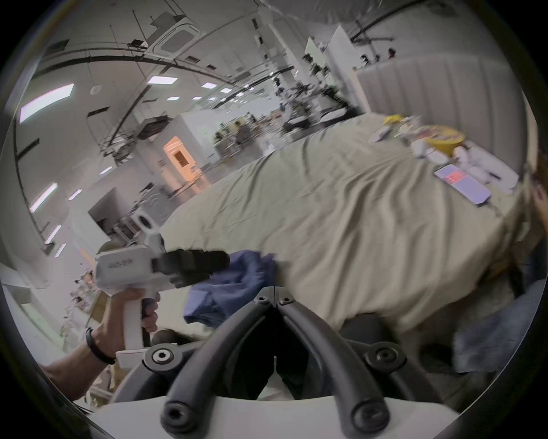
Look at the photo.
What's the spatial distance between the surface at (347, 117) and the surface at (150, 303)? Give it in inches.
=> 121.4 in
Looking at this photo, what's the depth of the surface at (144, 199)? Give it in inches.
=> 85.9 in
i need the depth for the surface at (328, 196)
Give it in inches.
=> 16.9 in
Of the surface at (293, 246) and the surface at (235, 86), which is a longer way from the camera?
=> the surface at (235, 86)
